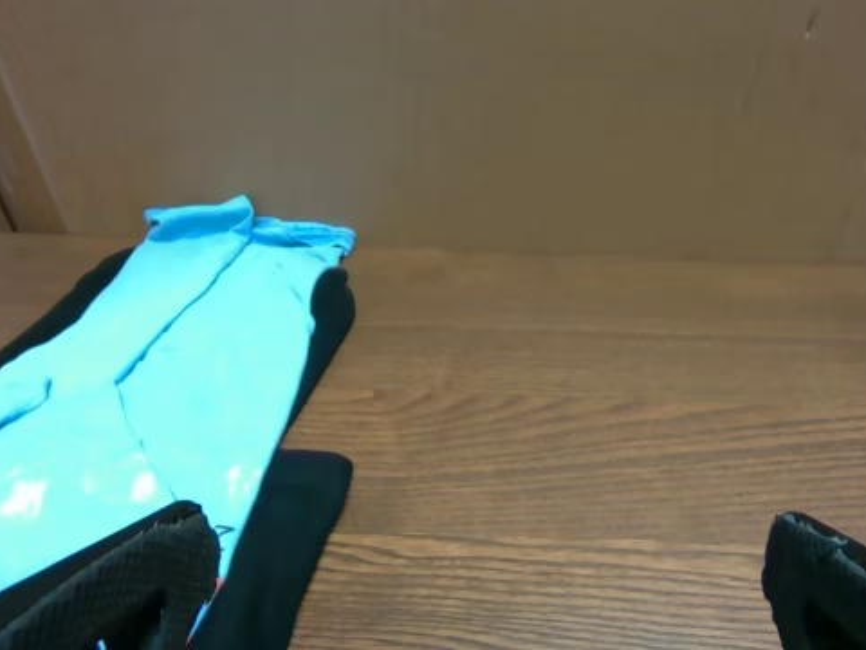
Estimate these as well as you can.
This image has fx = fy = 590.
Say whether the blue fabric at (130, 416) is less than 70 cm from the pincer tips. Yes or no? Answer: Yes.
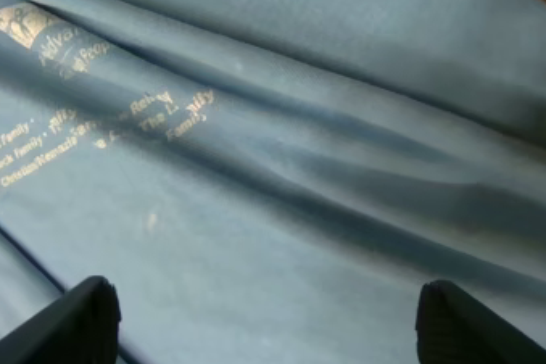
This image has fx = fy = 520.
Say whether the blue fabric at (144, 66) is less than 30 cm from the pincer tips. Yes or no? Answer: Yes.
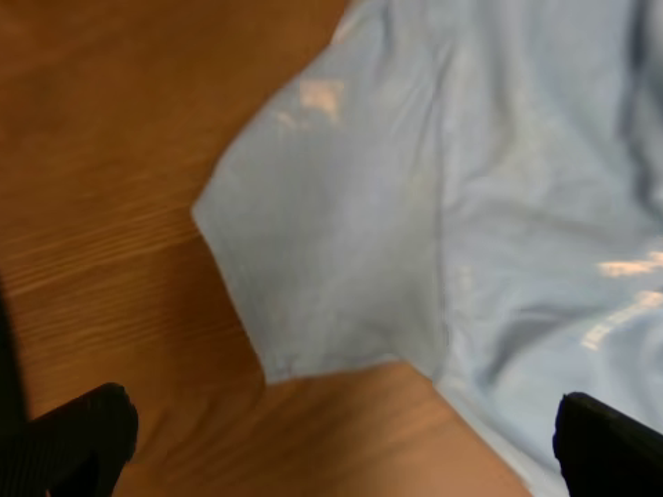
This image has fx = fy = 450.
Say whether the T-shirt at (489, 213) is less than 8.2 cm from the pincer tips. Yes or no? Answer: No.
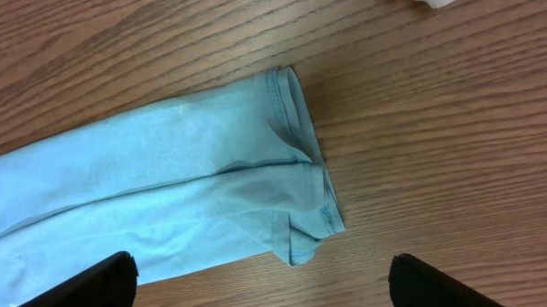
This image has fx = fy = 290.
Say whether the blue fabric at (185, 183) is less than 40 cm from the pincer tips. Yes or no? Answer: Yes.
